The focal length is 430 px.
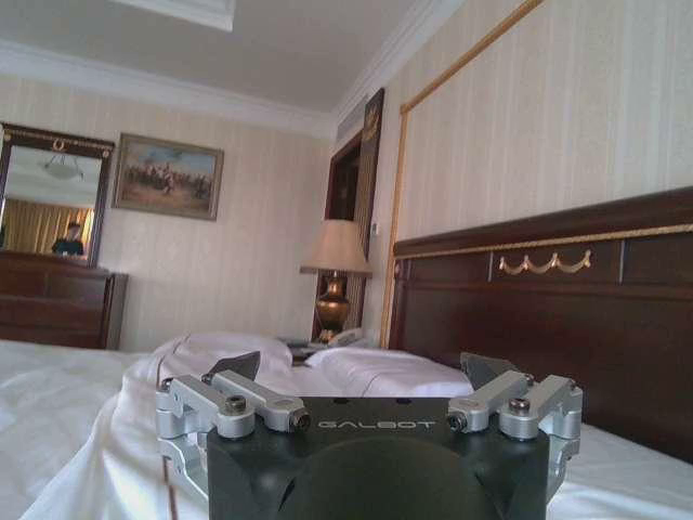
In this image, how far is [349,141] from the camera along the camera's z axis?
3.253m

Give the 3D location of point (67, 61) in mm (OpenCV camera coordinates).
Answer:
(-2078, -1532, 3187)

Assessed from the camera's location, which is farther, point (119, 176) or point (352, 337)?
point (119, 176)

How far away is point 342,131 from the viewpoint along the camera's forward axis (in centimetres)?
354.6

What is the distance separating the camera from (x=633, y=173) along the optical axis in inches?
38.76

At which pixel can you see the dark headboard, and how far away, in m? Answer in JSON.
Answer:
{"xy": [562, 293], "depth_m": 1.095}

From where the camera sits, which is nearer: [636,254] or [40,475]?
[40,475]

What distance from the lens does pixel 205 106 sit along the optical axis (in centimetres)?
347.8

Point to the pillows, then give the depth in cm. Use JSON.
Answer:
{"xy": [380, 369], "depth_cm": 136.1}

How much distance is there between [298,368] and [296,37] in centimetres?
207.6

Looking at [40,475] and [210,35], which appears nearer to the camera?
[40,475]

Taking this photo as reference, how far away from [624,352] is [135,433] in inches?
38.40

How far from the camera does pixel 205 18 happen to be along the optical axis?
8.467 ft

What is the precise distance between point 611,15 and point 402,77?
1.439 meters

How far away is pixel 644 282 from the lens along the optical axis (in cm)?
89.6

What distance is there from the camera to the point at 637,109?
99.6cm

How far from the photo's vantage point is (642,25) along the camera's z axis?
101.1cm

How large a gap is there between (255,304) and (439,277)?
2166 millimetres

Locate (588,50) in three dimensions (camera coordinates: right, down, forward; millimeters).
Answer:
(681, -587, 1159)
